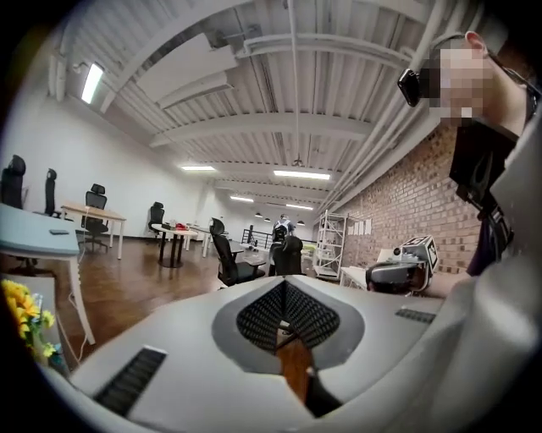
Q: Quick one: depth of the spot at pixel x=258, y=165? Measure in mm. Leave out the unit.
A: 3530
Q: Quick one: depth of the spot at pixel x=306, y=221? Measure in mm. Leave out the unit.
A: 4882
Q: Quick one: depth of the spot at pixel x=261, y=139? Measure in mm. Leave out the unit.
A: 2465
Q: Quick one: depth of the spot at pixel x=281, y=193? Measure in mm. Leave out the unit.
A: 4773
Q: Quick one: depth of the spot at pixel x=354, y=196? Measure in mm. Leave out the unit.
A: 3045
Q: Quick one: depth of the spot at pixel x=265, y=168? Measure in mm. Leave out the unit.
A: 3491
